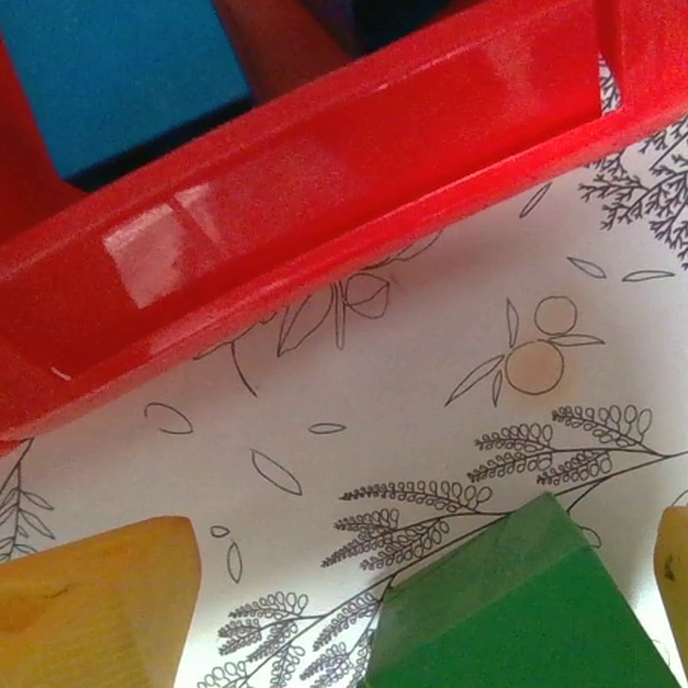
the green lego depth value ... 8.2 cm
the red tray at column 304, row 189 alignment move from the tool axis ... left 1.7 cm, up 5.3 cm
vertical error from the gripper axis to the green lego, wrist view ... down 0.1 cm
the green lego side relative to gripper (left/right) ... right
